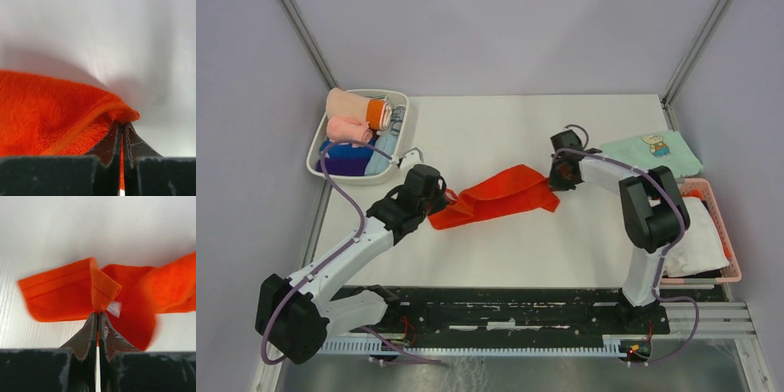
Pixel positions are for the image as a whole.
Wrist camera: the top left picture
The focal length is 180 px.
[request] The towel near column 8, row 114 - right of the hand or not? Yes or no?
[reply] no
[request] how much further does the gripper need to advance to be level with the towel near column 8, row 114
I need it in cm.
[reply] 0.6 cm
